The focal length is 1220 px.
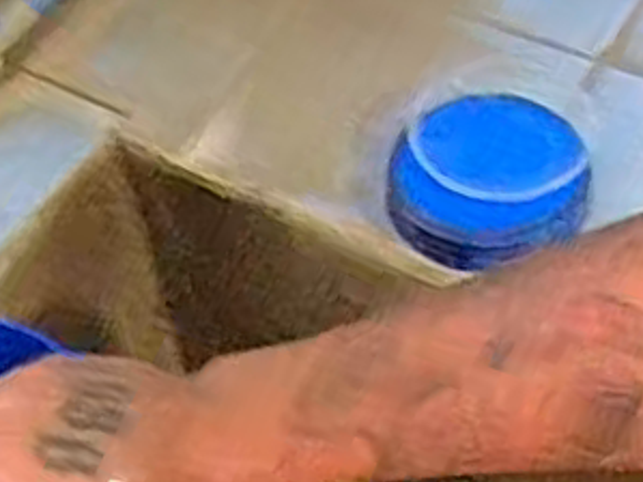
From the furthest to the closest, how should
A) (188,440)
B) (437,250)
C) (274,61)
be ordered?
(274,61) → (437,250) → (188,440)

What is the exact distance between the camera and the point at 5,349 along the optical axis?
1.736 ft

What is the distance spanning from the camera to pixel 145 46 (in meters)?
0.864

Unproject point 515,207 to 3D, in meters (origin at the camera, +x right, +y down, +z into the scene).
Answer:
(0.111, -0.019, 0.702)

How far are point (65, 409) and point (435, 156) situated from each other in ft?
1.046

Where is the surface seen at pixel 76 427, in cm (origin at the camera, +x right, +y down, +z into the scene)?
(-9.3, 7.1, 46.7)

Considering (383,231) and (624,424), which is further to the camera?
(383,231)

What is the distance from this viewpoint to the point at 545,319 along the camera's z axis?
43.0 cm

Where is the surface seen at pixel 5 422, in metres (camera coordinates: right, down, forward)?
(-0.120, 0.069, 0.467)

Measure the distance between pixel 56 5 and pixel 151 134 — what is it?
163mm

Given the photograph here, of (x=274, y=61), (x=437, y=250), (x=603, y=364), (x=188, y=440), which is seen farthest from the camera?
(x=274, y=61)

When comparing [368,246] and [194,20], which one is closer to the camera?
[368,246]

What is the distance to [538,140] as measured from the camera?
0.737 m

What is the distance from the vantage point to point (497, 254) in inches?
27.53

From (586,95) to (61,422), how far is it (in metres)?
0.422

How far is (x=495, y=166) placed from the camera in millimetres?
716

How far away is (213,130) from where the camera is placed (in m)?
0.798

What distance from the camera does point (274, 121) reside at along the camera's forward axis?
81.2 centimetres

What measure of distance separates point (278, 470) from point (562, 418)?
11.0 centimetres

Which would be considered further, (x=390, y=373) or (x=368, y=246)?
(x=368, y=246)

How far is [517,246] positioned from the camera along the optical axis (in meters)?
0.699

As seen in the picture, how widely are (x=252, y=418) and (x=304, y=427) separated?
21 mm

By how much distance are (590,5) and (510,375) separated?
0.498m
